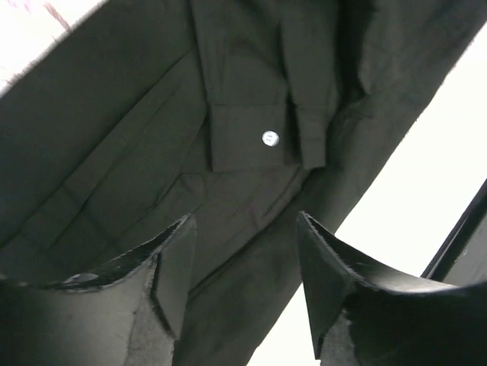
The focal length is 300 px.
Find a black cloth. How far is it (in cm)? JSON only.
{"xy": [132, 130], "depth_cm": 21.4}
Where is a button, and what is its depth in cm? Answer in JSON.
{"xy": [269, 137], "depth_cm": 25.6}
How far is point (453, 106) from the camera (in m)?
0.371
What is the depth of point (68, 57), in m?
0.197
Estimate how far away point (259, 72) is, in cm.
24.7
